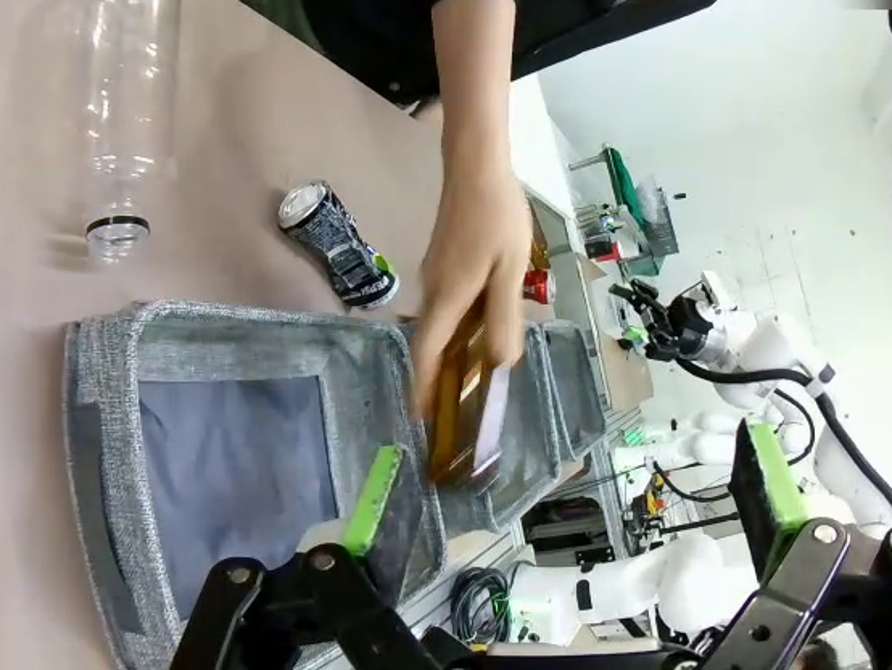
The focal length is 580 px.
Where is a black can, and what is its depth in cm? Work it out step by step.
Pixel: (338, 240)
Endpoints: (292, 191), (380, 306)
Apparent span = sqrt((380 - 292)^2 + (306 - 191)^2) = 145 px
Real span: about 13.8 cm
Depth = focal length * real span / apparent span = 580 * 13.8 / 145 = 55.2 cm
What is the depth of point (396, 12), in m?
0.690
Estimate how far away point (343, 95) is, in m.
0.672
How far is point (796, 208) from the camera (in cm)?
307.7
